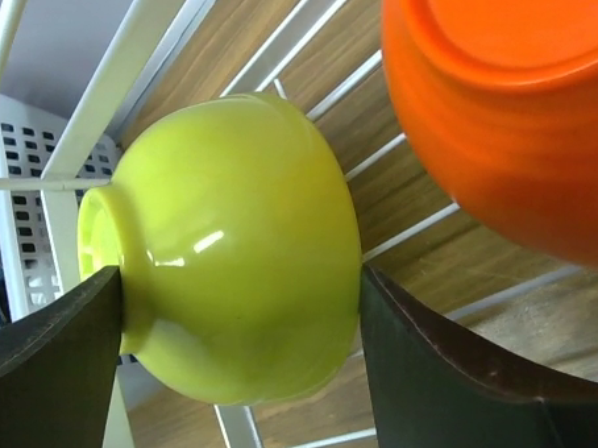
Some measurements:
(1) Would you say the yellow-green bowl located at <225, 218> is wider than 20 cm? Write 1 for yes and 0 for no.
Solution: 0
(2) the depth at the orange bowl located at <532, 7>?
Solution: About 7.3 cm.
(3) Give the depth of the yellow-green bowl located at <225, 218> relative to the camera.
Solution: About 12.7 cm.
